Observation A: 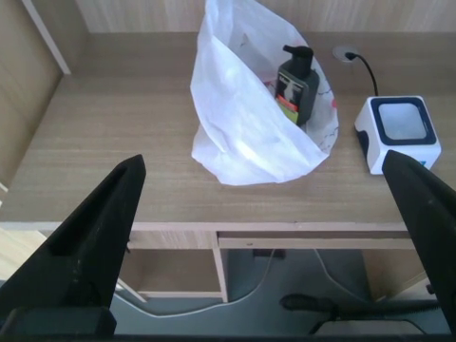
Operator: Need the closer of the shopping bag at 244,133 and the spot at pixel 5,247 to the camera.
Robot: For the shopping bag at 244,133 versus the spot at pixel 5,247, closer to the camera is the shopping bag at 244,133.
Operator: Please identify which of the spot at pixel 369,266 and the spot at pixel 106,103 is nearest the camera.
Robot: Comparing how far the spot at pixel 369,266 and the spot at pixel 106,103 are from the camera, the nearer is the spot at pixel 106,103.
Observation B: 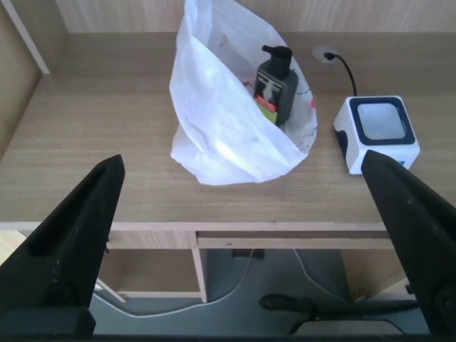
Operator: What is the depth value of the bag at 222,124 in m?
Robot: The bag at 222,124 sits 0.417 m from the camera.
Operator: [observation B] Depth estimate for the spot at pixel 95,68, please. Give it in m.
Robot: Seen from the camera, the spot at pixel 95,68 lies at a depth of 0.601 m.
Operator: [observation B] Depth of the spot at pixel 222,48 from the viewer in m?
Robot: The estimated depth of the spot at pixel 222,48 from the camera is 0.589 m.
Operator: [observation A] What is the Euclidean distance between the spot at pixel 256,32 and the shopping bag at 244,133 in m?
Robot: From the spot at pixel 256,32 to the shopping bag at 244,133 it is 0.243 m.
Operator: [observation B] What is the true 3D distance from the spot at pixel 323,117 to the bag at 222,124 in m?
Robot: The spot at pixel 323,117 and the bag at 222,124 sit about 0.217 m from each other.
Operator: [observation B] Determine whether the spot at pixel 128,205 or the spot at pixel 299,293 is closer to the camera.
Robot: Weighing the spot at pixel 128,205 against the spot at pixel 299,293 for camera distance, the nearer is the spot at pixel 128,205.
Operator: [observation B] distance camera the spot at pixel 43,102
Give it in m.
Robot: As far as I can tell, the spot at pixel 43,102 is 0.545 m from the camera.
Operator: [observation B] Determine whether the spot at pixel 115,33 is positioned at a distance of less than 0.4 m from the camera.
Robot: no
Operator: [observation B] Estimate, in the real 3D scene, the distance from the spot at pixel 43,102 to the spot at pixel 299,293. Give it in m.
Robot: The vector from the spot at pixel 43,102 to the spot at pixel 299,293 has a length of 0.900 m.
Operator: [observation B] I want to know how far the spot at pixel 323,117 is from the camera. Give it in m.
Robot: The depth at the spot at pixel 323,117 is 0.552 m.
